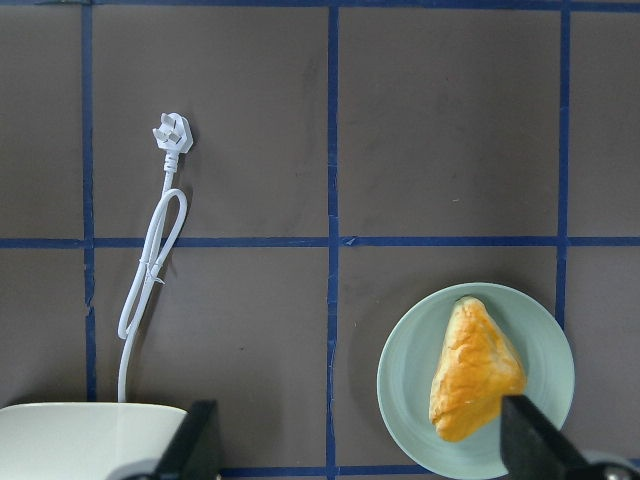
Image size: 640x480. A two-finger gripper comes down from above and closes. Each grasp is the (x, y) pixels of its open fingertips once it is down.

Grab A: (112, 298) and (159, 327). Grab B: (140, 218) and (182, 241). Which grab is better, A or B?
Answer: A

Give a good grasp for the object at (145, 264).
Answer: [[124, 288], [159, 300]]

